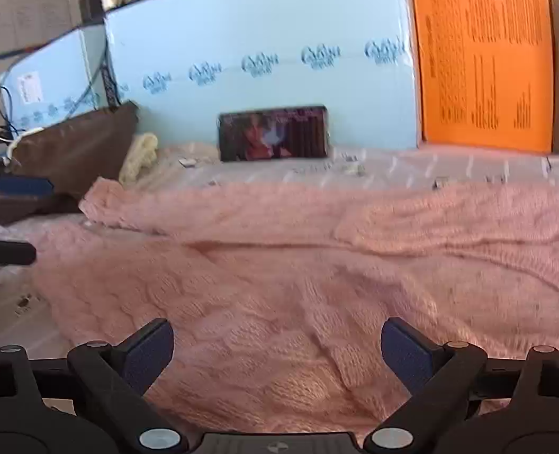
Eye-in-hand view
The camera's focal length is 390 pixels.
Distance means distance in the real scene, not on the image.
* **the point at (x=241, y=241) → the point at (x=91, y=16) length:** 69.0cm
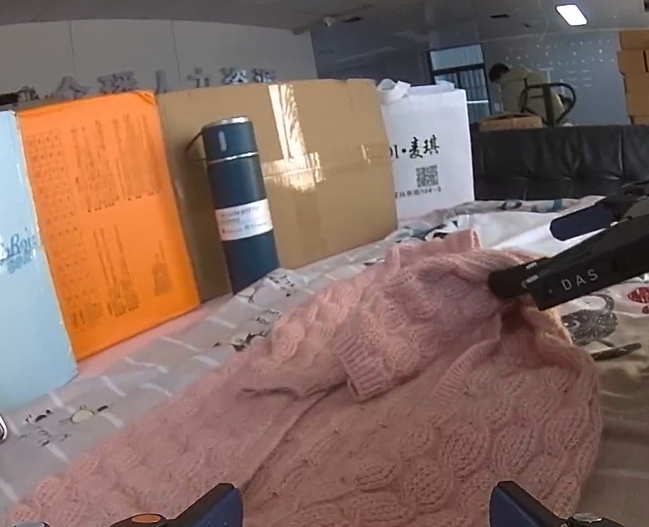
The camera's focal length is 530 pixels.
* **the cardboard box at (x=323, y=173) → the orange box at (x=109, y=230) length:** 34.9cm
